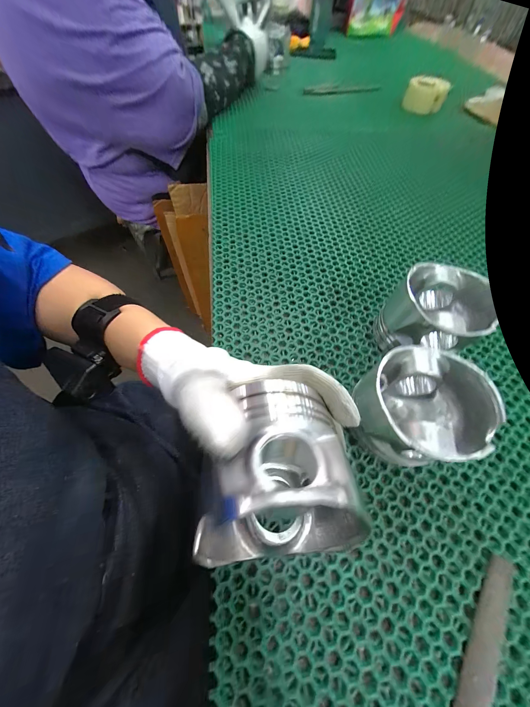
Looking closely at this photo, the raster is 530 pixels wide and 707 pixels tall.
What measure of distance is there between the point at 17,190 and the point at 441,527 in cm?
159.5

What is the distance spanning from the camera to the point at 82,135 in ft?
1.797

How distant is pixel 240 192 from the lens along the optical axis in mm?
632

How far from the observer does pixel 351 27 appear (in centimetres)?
101.0

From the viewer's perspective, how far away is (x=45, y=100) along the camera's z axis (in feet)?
1.661

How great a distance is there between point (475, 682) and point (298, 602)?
120 mm

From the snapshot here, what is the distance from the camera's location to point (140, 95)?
18.36 inches

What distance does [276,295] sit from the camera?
0.308 metres

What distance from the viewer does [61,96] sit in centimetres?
48.1

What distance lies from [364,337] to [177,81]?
59.1cm

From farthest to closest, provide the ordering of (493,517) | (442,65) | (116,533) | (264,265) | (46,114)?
1. (442,65)
2. (46,114)
3. (264,265)
4. (116,533)
5. (493,517)

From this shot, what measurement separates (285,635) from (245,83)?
953 mm

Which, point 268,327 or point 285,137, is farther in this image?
point 285,137

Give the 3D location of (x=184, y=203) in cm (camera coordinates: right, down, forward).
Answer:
(-22.3, -41.4, 64.2)

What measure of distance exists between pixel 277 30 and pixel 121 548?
1.236 metres

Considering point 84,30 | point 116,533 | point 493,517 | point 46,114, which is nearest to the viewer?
point 493,517

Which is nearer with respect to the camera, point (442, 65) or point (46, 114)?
point (46, 114)

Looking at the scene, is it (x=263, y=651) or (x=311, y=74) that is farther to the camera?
(x=311, y=74)

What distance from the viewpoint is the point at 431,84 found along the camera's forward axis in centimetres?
58.5

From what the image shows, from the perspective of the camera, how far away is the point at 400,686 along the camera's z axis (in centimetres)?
15.3

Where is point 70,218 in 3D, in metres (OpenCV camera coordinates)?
(-0.881, -0.614, 1.053)

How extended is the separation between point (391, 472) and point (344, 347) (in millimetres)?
132

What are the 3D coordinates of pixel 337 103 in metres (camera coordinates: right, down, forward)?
(0.189, -0.653, 0.605)
